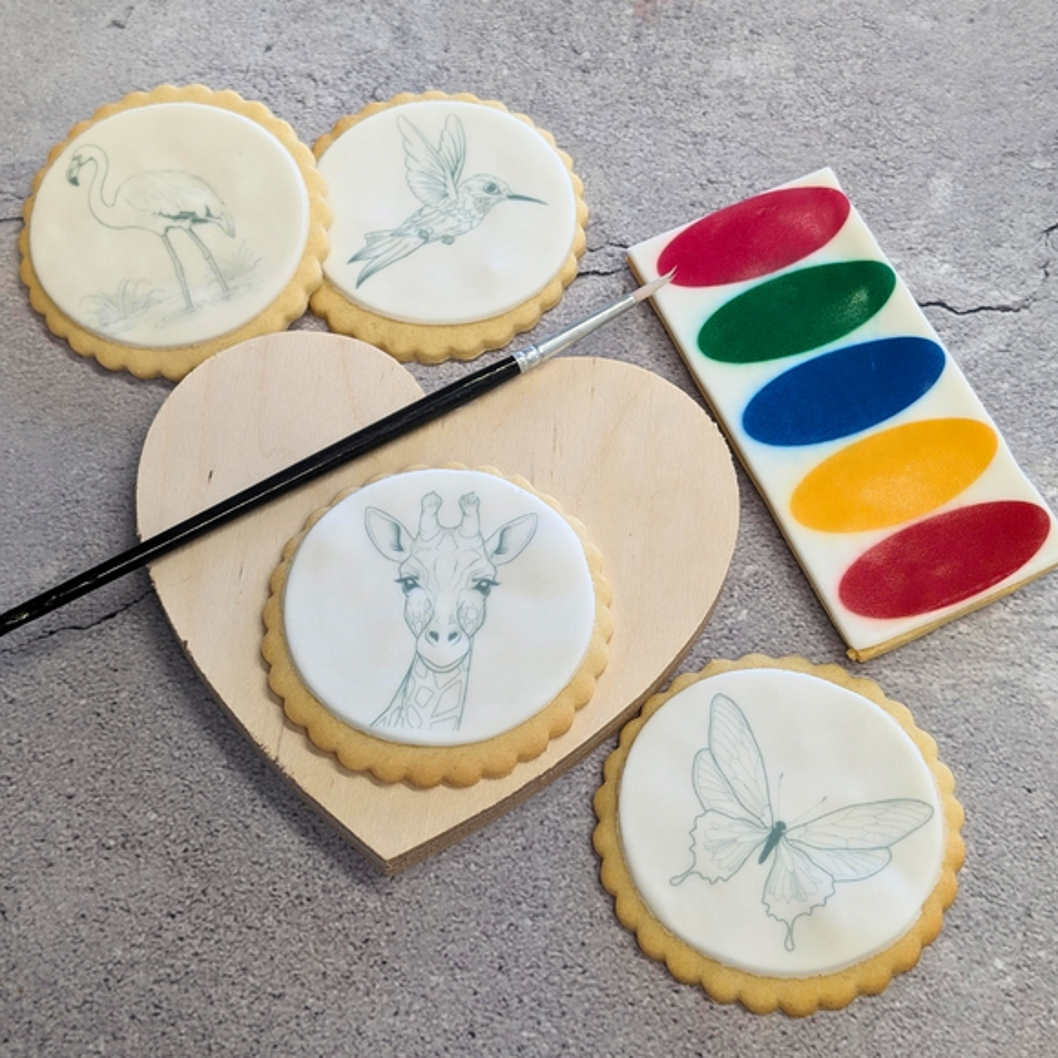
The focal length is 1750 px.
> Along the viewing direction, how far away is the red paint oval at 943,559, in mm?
347 millimeters or so.
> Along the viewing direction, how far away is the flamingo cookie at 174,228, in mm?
367 millimeters or so.
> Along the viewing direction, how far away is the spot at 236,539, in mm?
336 millimeters or so.
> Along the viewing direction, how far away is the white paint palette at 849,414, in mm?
357 millimeters or so.
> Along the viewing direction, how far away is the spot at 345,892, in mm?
328 millimeters or so.
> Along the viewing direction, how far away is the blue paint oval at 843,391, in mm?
359 millimeters or so.
